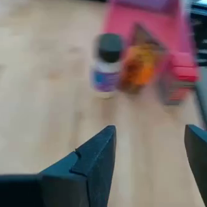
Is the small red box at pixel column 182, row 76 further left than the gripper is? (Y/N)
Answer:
N
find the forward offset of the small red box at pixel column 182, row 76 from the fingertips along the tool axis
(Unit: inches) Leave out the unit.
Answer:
9.0
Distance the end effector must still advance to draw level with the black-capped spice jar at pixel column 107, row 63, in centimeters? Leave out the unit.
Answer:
20.5
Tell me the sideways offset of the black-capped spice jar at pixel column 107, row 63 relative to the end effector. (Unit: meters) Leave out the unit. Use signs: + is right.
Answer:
-0.046
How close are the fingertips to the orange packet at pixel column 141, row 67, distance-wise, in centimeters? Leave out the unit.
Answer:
24.1
